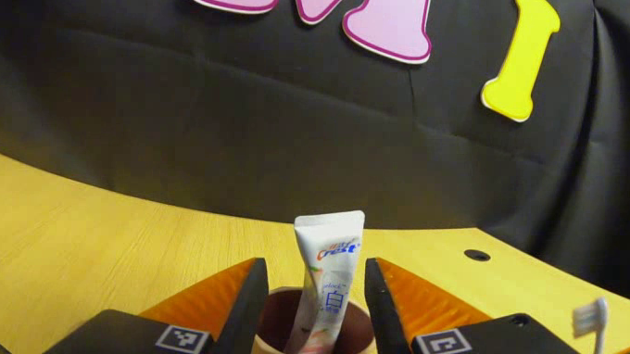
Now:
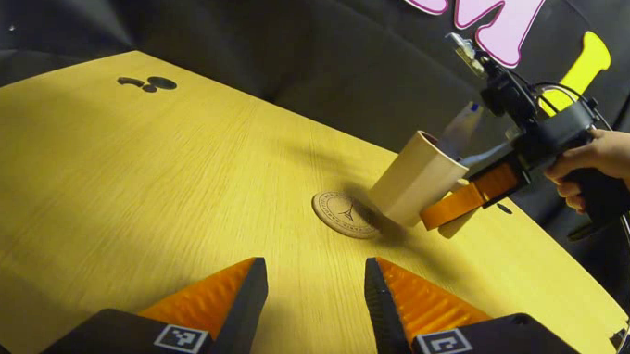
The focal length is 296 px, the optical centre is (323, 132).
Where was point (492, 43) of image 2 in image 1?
[375, 32]
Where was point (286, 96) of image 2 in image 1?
[120, 179]
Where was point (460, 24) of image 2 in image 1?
[310, 16]
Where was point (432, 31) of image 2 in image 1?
[266, 40]
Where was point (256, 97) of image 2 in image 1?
[92, 186]
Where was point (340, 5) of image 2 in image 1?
[125, 40]
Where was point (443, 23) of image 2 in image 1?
[280, 22]
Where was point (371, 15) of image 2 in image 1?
[164, 42]
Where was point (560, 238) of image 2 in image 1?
[567, 255]
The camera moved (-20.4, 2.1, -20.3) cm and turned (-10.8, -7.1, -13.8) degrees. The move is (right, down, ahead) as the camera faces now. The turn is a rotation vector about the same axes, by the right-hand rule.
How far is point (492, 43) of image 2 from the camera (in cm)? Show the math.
Same point in image 1: (375, 32)
Lens distortion: too large to triangulate
Depth by eye: about 54.5 cm
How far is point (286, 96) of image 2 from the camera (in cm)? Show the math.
Same point in image 1: (120, 179)
Lens distortion: too large to triangulate
Depth by eye: about 62.1 cm
